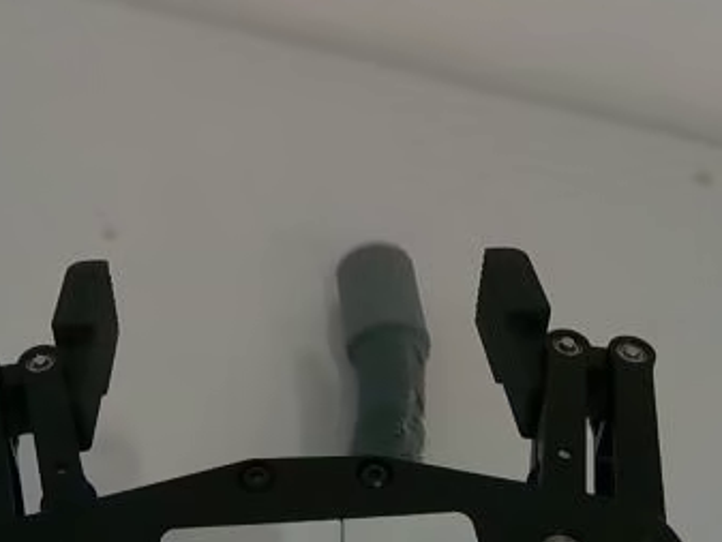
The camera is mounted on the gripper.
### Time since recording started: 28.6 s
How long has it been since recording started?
28.6 seconds

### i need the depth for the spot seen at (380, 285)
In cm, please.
Measured from the camera, the spot seen at (380, 285) is 27.6 centimeters away.

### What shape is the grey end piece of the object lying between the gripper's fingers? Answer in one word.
Cylindrical

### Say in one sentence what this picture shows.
An open black gripper is positioned around a dark object with a grey end on a pale surface.

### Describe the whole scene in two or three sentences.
A black two-fingered gripper is open over a plain, pale surface. Between its fingers is a dark greenish, tube-like object with a lighter grey end, partly hidden by the gripper's body. The lighting is dim, and a few faint smudges can be seen on the surface.

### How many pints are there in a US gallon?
There are 8 pints in a US gallon.

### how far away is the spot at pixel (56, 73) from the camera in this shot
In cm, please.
The distance between the lens and the spot at pixel (56, 73) is 39.1 centimeters.

